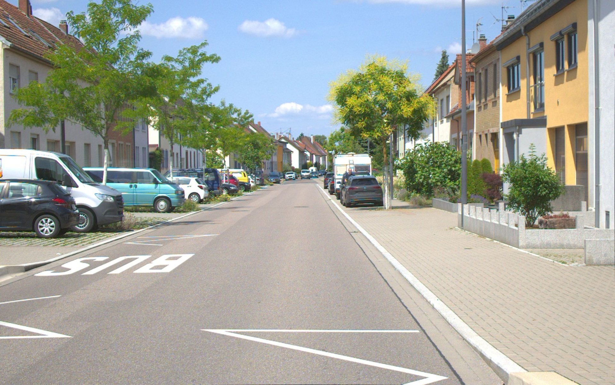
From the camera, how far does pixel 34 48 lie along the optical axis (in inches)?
1891

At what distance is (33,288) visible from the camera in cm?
1558

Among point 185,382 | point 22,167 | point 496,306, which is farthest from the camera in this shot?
point 22,167

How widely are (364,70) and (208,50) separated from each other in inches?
319

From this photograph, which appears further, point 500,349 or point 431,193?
point 431,193

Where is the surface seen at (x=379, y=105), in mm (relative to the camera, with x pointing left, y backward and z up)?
(-2937, -43773, 3283)

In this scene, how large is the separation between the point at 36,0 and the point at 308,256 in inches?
1971

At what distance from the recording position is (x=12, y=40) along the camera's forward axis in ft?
149

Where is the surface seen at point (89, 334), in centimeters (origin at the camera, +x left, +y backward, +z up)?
(210, -1063, -141)

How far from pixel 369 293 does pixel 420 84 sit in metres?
29.7

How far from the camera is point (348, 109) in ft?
145

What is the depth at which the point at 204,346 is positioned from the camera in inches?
392

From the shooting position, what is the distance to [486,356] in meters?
9.33

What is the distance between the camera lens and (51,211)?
89.3ft

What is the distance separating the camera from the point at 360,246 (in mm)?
23420

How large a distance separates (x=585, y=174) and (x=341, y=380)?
26.1 metres

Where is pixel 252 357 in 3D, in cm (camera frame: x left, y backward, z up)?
(45, -934, -142)

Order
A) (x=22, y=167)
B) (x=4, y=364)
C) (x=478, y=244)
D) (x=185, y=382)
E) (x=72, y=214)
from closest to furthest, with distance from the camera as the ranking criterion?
(x=185, y=382)
(x=4, y=364)
(x=478, y=244)
(x=72, y=214)
(x=22, y=167)

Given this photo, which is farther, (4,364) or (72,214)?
(72,214)

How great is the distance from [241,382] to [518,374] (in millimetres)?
2047

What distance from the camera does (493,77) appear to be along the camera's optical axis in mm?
51073

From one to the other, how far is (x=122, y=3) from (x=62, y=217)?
8108 mm

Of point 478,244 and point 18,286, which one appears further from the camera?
point 478,244
